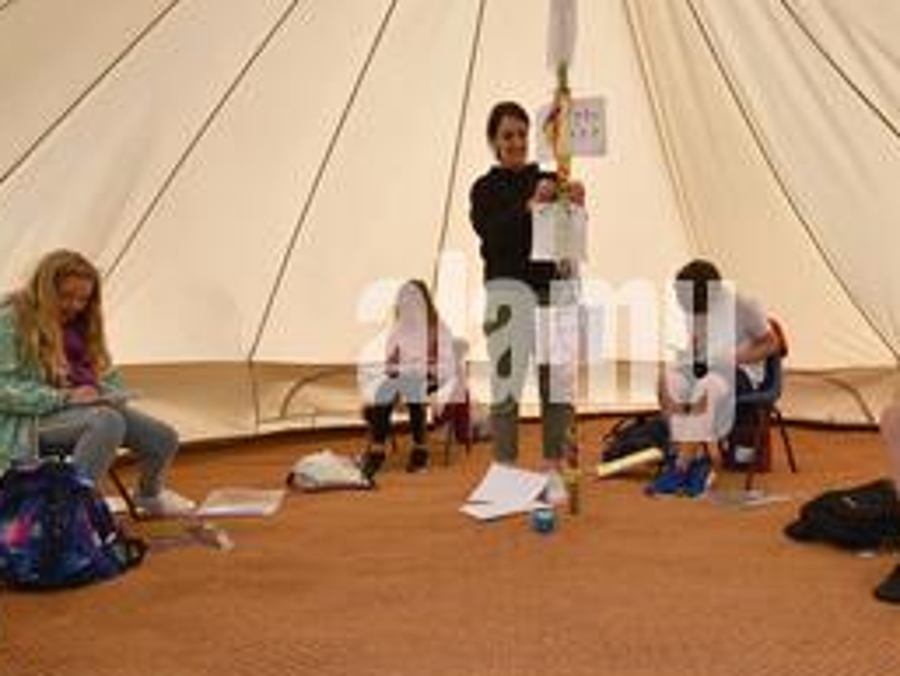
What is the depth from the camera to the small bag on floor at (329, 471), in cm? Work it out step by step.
Edges: (287, 483), (368, 479)
Real span across the view ≈ 36.4 cm
Span in the image = √((368 − 287)² + (483 − 479)²) = 81 px
Focal length ≈ 880 px
Distance = focal length × real span / span in the image = 880 × 36.4 / 81 = 395.5 cm
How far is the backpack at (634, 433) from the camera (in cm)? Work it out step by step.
Edges: (602, 442), (668, 429)
Real span across the view ≈ 32.4 cm
Span in the image = √((668 − 602)² + (442 − 429)²) = 67 px
Distance = focal length × real span / span in the image = 880 × 32.4 / 67 = 425.6 cm
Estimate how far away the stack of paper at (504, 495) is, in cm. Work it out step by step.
Edges: (465, 500), (545, 499)
Real span across the view ≈ 32.5 cm
Span in the image = √((545 − 465)² + (500 − 499)²) = 80 px
Distance = focal length × real span / span in the image = 880 × 32.5 / 80 = 357.5 cm
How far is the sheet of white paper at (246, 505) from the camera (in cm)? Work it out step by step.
Edges: (199, 503), (282, 502)
Real span across the view ≈ 34.0 cm
Span in the image = √((282 − 199)² + (503 − 502)²) = 83 px
Distance = focal length × real span / span in the image = 880 × 34.0 / 83 = 360.5 cm
